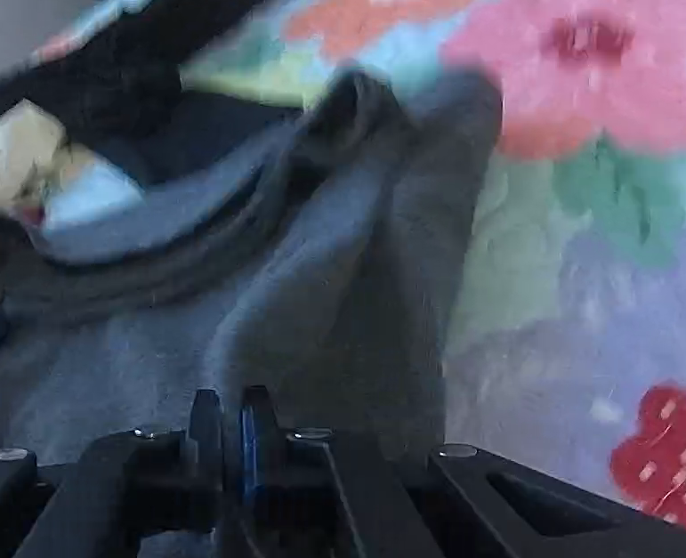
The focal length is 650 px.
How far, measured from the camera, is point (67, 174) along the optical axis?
0.432 m

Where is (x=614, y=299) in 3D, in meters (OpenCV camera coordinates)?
(0.082, 0.006, 0.188)

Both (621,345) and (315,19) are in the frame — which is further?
(315,19)

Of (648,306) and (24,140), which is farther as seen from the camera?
(24,140)

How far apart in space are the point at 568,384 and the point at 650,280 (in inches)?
1.69

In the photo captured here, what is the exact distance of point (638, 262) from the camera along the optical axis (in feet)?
0.634

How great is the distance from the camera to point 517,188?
0.235 metres

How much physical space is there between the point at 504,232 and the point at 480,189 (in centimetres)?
1.7

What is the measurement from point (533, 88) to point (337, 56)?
14.7cm

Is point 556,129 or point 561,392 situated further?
point 556,129

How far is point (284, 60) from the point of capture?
41.2cm

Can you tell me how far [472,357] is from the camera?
195mm

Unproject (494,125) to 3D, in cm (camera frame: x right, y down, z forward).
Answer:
(5.8, -5.6, 23.9)

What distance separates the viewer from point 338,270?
166 mm

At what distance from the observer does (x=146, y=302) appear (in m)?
0.221

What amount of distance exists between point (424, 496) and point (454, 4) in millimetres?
334

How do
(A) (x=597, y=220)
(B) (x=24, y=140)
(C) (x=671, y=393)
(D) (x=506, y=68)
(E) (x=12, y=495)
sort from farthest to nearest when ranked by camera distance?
(B) (x=24, y=140), (D) (x=506, y=68), (A) (x=597, y=220), (C) (x=671, y=393), (E) (x=12, y=495)

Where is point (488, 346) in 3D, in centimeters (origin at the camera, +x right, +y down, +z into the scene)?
(4.4, 2.0, 19.5)

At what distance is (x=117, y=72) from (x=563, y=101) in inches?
12.14

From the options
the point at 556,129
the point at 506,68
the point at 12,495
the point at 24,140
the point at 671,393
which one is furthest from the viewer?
the point at 24,140

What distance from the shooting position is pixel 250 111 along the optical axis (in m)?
0.372

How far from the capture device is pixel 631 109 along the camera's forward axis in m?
0.239

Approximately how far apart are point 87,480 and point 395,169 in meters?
0.161
